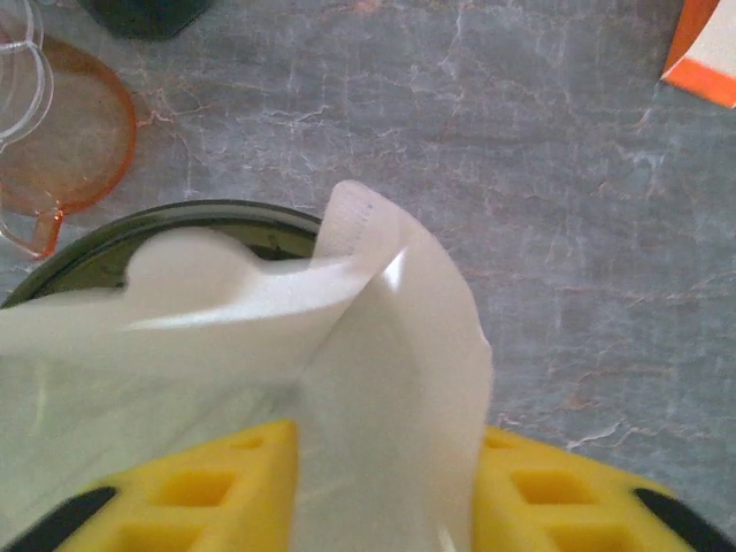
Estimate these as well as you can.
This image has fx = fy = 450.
hand move to the dark container at <152, 20>: 134 mm to the left, 92 mm up, 241 mm forward
